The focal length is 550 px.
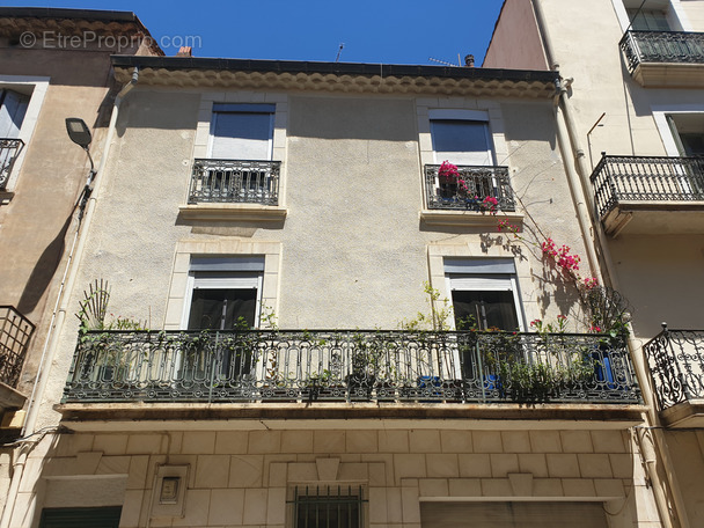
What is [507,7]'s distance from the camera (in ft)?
42.7

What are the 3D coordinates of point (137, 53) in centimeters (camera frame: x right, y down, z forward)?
(-406, -397, 1030)

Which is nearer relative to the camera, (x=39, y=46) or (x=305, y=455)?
(x=305, y=455)

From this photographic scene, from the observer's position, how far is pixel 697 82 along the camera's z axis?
10211 mm

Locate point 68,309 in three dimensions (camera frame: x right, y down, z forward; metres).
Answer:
(-4.03, 0.65, 7.77)

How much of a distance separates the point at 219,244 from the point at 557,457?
18.5ft

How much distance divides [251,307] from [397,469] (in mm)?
3061

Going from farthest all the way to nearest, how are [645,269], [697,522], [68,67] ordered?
[68,67]
[645,269]
[697,522]

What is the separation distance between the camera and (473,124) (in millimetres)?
10023

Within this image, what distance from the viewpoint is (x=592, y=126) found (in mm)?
9734

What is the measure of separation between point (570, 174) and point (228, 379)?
6.48 metres

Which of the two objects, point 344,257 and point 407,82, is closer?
point 344,257

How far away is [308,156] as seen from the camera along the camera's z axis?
9352mm

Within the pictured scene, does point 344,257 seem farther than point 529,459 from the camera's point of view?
Yes

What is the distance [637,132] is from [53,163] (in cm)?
1001

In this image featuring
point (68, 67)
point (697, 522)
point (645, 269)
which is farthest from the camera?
point (68, 67)

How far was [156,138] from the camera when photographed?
935cm

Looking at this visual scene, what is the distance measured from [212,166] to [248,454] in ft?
15.3

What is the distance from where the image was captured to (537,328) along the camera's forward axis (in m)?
7.59

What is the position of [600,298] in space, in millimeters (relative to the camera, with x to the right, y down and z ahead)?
(3630, 499, 7973)

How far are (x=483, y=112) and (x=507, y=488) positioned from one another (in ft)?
21.3

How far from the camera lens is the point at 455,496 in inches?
269

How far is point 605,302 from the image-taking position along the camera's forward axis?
25.8ft
